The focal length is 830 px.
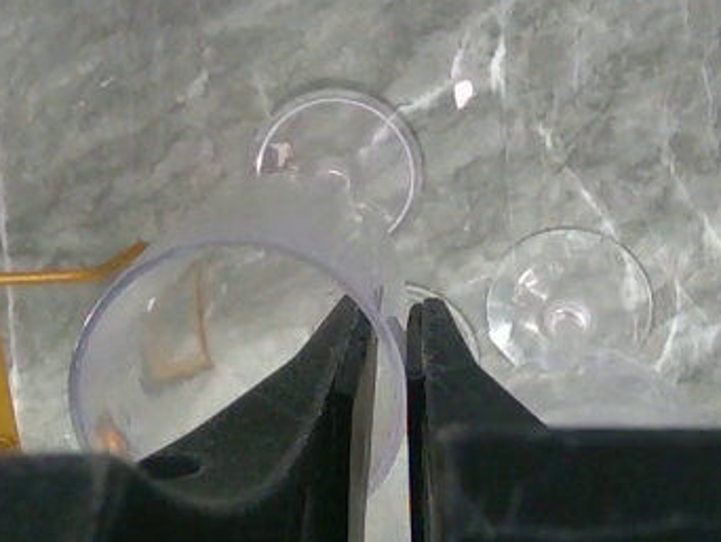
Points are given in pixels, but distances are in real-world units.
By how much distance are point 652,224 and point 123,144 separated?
222 millimetres

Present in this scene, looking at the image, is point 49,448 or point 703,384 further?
point 49,448

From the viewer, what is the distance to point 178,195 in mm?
358

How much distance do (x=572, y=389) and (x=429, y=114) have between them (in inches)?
5.18

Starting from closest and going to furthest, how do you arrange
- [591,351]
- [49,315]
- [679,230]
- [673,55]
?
1. [673,55]
2. [679,230]
3. [591,351]
4. [49,315]

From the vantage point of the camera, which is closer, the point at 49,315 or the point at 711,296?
the point at 711,296

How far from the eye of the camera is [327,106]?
0.333 meters

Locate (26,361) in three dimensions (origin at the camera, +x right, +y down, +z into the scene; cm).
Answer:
(-15.5, 4.1, 40.2)

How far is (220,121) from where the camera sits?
0.344m

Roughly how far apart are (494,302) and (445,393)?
10.01 inches

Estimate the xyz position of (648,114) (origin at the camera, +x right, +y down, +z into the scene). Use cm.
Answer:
(11.1, -6.0, 30.9)

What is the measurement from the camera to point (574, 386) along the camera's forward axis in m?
0.352

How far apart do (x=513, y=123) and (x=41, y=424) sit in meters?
0.265

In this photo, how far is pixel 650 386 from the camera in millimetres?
345

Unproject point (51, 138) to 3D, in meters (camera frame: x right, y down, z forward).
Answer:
(-0.131, -0.057, 0.361)

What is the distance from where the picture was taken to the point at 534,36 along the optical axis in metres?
0.307

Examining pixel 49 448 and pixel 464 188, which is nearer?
pixel 464 188

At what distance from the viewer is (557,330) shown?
0.345 metres

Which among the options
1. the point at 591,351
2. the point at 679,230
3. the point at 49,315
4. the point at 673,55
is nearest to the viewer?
the point at 673,55

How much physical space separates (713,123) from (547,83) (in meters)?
0.066

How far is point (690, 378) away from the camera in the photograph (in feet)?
1.118

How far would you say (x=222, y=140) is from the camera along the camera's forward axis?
34.6cm
